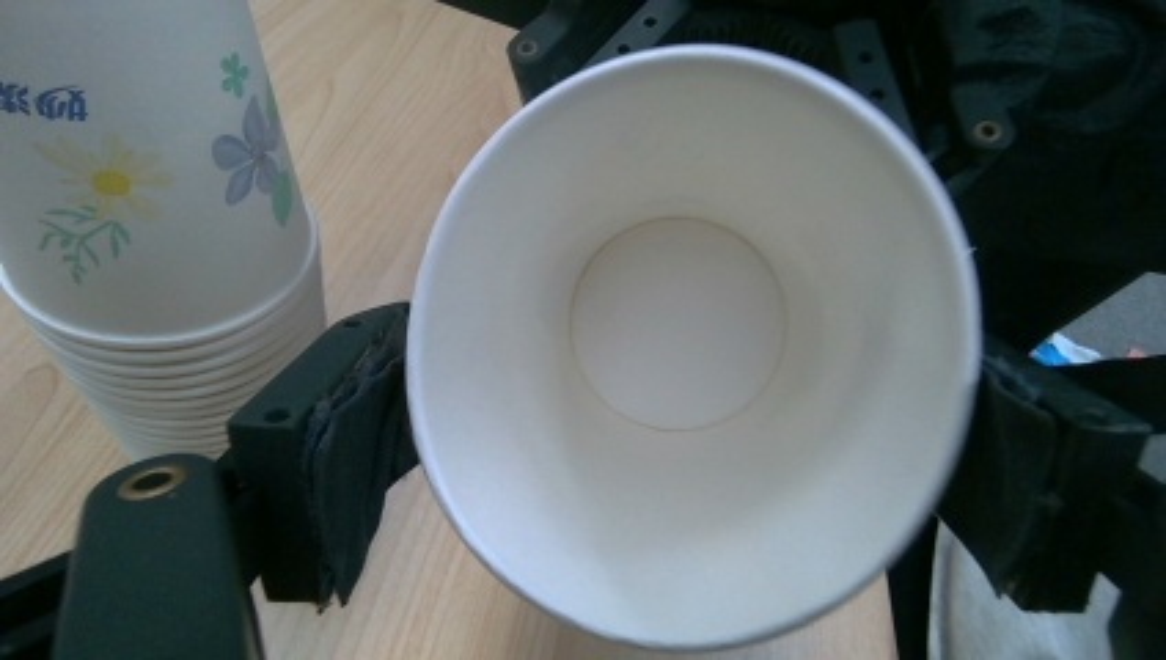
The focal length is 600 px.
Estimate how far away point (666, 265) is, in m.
0.111
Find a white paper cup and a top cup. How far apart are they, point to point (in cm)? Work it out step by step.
White paper cup: pixel (694, 323), depth ≈ 11.4 cm
Top cup: pixel (155, 237), depth ≈ 12.4 cm
Gap in the image plane ≈ 11.2 cm
Depth gap = 12.4 - 11.4 = 1.0 cm
Distance = √(gap in the image plane² + depth gap²) = √(11.2² + 1.0²) = 11.2 cm
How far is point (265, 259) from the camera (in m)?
0.147
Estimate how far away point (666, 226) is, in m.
0.107
